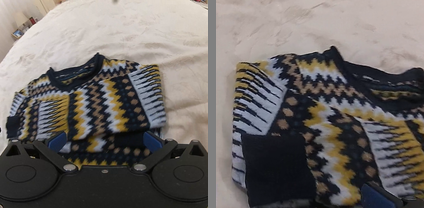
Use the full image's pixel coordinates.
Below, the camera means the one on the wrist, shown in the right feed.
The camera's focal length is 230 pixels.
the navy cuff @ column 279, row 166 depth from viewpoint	222 millimeters
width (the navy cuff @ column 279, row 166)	63 millimeters
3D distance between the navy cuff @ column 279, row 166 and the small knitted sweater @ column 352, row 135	100 millimeters
